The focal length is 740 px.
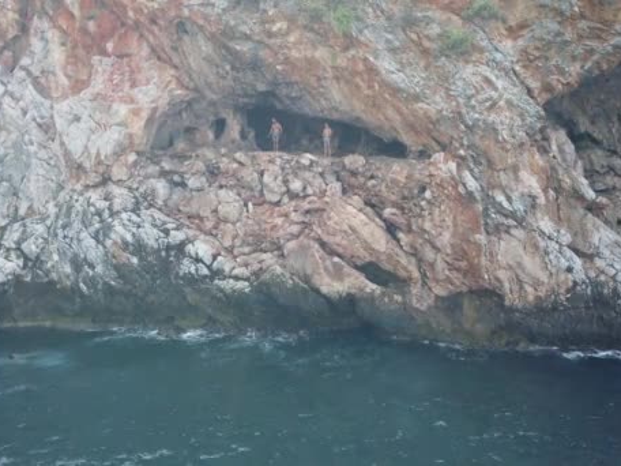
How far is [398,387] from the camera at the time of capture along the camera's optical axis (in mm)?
29648

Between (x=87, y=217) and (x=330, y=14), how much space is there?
15.0m

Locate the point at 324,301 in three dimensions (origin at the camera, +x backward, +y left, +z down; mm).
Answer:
(-34495, -668, 3200)

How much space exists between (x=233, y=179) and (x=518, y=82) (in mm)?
14296

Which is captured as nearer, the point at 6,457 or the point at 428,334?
the point at 6,457

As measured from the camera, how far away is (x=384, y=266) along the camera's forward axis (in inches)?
1354

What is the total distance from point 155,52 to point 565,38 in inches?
772

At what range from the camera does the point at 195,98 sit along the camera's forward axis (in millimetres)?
38083

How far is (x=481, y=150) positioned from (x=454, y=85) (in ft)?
10.3

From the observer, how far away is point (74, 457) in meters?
25.6

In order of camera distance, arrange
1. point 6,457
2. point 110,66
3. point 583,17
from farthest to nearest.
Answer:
point 110,66
point 583,17
point 6,457

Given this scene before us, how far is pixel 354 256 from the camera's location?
3452 centimetres

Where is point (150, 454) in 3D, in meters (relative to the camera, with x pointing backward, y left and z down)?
(-25.68, 5.50, 7.61)

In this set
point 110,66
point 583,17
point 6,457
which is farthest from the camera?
point 110,66

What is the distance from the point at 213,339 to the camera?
34858mm

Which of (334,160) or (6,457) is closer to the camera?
(6,457)

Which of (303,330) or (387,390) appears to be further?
(303,330)

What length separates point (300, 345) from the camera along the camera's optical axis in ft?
111

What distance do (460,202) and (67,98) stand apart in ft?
65.5

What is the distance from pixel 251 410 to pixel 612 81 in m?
21.5

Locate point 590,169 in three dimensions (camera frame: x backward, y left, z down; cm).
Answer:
(-3486, -1329, -301)

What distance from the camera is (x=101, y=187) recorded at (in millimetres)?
36735

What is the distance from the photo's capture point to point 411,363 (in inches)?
1248
